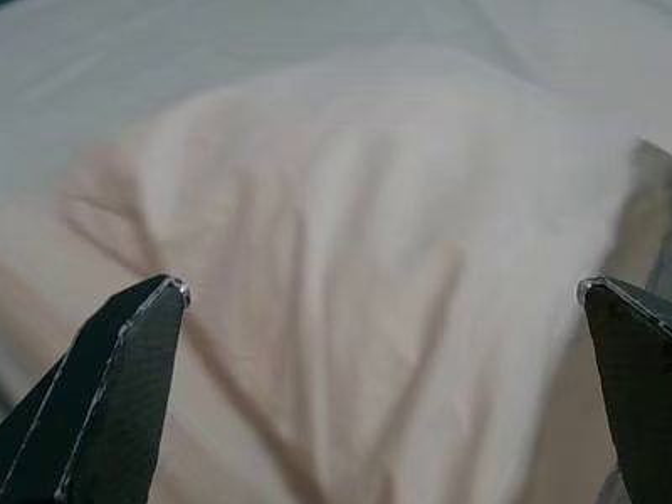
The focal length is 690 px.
What depth would a depth sensor at the camera report for the white pillow near column 355, row 197? -> It's 41.9 cm away.
Along the viewing direction, how far away is the spot at column 422, row 163? -> Around 42.4 cm.
How far back from the lens is the spot at column 390, row 143? -> The camera is 44.3 cm from the spot at column 390, row 143.
Find the depth of the spot at column 629, row 358. -> Close to 9.6 cm.
Find out if the spot at column 209, row 185 is farther than 20 cm from the camera -> yes
Give me the range from the camera to the spot at column 585, row 239. -> It's about 36.4 cm away.
